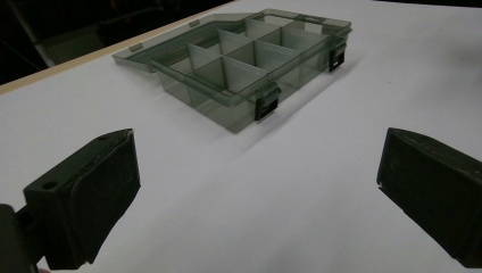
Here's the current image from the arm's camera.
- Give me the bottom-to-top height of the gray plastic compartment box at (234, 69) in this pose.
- It's 4.2 cm tall.
